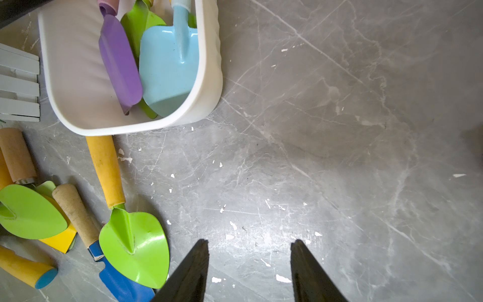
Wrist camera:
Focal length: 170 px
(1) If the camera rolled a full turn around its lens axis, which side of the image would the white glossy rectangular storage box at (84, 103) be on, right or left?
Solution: Left.
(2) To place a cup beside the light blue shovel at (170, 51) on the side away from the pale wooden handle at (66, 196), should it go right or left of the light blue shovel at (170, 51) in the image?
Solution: Right.
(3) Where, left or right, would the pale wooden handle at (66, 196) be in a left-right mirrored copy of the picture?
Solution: Right.
